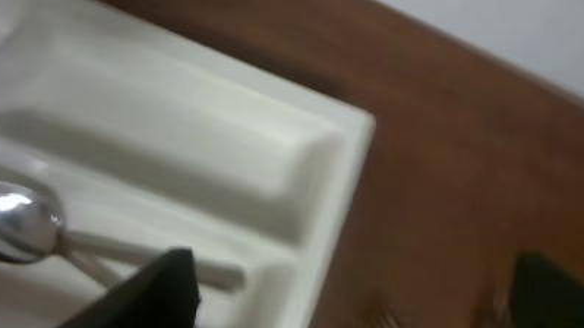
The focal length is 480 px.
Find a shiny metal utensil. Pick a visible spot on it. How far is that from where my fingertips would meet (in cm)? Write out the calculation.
Where the fingertips would meet: at (347, 272), depth ≈ 9.5 cm
Shiny metal utensil: at (9, 215), depth ≈ 30.7 cm
Ahead = object depth - fingertip depth = 30.7 - 9.5 = 21.2 cm
Right of the fingertips ≈ -22.1 cm
Down from the fingertips ≈ 4.2 cm
Distance = √(ahead² + right² + down²) = √(21.2² + (-22.1)² + 4.2²) = 30.9 cm
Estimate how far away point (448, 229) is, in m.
0.41
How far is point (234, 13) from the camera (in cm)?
43.7
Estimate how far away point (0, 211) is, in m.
0.31
